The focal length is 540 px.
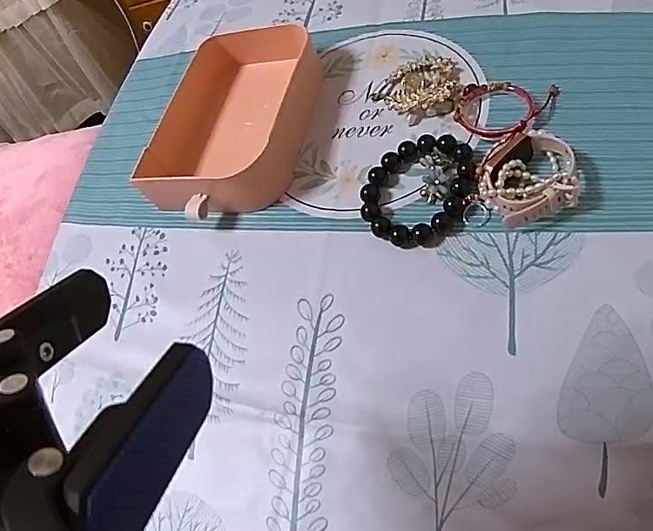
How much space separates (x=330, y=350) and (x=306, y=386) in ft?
0.096

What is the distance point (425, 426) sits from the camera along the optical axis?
31.4 cm

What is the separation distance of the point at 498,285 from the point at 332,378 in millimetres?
125

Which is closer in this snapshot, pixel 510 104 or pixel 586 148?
pixel 586 148

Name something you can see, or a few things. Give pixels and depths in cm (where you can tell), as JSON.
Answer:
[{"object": "black bead bracelet", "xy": [420, 190]}, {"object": "red cord bracelet", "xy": [498, 109]}, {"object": "empty peach tray", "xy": [228, 137], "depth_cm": 48.4}]

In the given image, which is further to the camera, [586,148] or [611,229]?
[586,148]

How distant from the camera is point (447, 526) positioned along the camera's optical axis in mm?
283

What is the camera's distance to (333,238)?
1.300 ft

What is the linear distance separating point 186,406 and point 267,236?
314 millimetres

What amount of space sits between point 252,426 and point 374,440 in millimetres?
86

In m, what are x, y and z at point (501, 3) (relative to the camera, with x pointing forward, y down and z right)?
(0.446, -0.251, 0.161)

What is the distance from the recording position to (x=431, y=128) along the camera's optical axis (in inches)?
16.07

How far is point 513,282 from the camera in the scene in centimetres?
33.0

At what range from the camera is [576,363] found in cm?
29.4

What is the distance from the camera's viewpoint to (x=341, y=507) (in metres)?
0.310

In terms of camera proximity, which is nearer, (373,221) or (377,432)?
(377,432)

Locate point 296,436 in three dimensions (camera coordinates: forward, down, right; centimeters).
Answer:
(34.1, 11.3, -2.3)

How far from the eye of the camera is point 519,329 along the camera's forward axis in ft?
1.038
